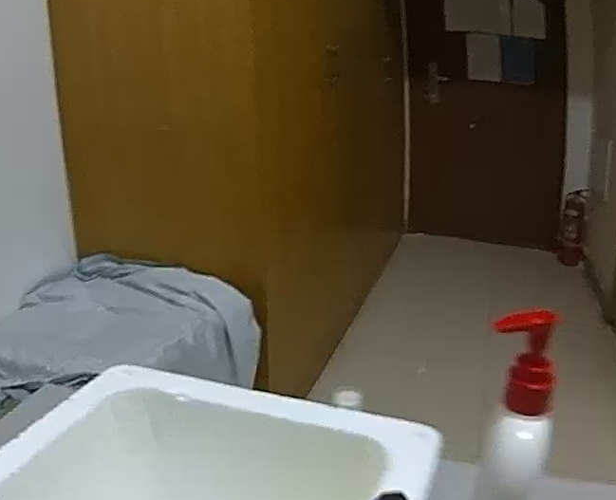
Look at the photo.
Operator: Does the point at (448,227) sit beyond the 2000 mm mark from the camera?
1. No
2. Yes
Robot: 2
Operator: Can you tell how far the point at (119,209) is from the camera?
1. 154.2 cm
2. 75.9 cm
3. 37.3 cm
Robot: 1
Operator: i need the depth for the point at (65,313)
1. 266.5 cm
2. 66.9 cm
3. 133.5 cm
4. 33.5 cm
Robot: 3
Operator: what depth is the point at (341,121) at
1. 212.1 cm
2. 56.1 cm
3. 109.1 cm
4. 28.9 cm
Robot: 1
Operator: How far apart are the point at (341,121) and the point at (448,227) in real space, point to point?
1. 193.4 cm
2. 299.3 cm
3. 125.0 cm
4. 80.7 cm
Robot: 1
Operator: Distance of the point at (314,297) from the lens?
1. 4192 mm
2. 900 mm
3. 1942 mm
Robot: 3
